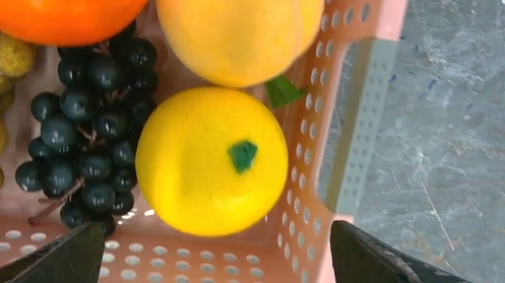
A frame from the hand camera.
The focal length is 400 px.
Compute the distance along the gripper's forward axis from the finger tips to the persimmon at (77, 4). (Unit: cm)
7.4

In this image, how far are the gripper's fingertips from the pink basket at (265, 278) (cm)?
9.6

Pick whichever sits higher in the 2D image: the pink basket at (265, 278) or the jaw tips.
the jaw tips

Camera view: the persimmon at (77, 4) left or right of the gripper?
left

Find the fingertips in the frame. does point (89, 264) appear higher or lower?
lower

